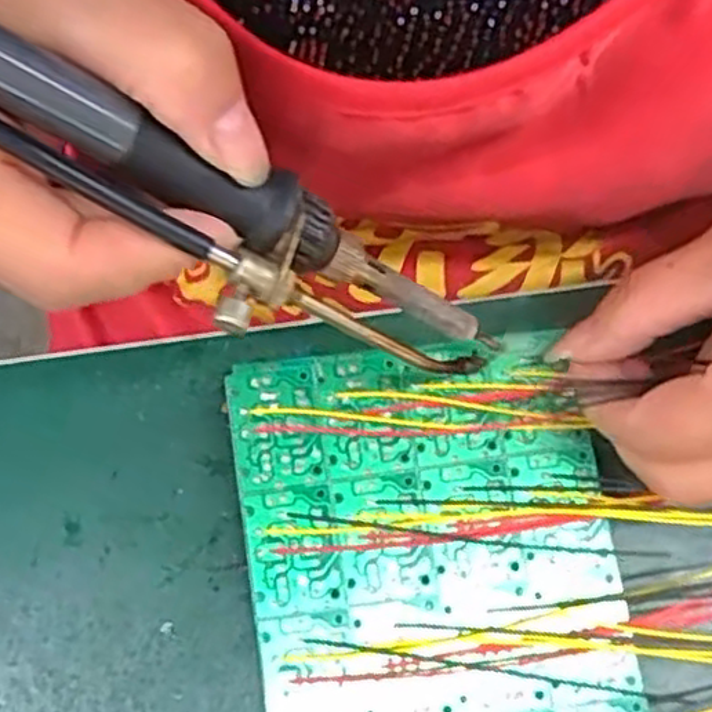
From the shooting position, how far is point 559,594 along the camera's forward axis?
0.825 ft

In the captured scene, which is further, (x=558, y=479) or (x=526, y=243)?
(x=526, y=243)

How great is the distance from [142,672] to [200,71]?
181mm

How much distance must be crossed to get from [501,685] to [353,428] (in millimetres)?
83

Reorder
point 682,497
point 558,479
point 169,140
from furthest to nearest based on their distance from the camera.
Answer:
1. point 558,479
2. point 682,497
3. point 169,140

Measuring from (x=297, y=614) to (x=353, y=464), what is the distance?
4.5cm

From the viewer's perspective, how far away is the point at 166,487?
0.925 feet

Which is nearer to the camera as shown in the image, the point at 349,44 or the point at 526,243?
the point at 349,44

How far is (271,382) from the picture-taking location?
0.861 ft

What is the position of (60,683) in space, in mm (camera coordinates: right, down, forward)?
(-90, 100, 263)

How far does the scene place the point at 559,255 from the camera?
1.115 feet

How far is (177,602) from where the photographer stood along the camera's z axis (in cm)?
27.2

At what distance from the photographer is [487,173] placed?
26.2cm

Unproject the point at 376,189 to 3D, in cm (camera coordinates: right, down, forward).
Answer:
(0.6, -4.9, 26.6)

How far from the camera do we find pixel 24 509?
277 millimetres

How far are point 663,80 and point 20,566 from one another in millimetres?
232

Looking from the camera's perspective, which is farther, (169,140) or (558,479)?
(558,479)

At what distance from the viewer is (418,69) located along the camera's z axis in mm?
259

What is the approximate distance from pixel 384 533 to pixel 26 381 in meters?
0.127

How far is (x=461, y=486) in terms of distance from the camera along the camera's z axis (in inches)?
10.16

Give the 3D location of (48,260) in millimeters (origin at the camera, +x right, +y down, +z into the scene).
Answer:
(-60, -18, 171)

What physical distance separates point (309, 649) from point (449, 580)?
4.4 cm

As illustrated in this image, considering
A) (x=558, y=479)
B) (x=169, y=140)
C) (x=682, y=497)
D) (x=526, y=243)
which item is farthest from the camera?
(x=526, y=243)
